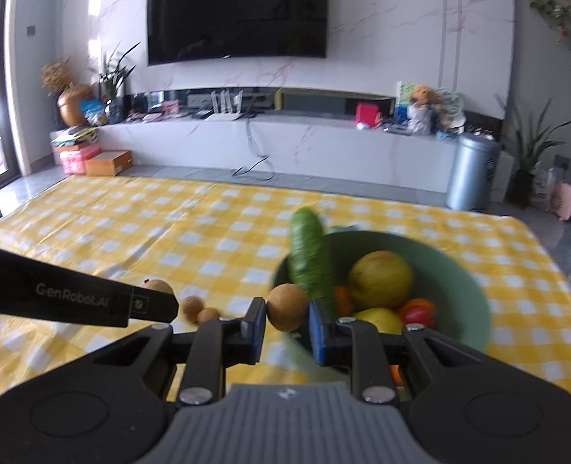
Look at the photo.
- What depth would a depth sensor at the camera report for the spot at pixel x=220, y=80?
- ~6.1 ft.
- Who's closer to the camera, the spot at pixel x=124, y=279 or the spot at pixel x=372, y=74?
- The spot at pixel x=124, y=279.
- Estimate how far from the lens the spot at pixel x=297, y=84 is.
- ~5.9 ft.
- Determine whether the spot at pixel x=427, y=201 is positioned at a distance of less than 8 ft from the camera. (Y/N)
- Y.
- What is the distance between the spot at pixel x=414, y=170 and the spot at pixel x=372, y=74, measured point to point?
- ~2.1 ft.
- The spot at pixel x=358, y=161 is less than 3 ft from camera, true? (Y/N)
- N.
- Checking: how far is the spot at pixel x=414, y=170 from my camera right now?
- ~5.5 ft.
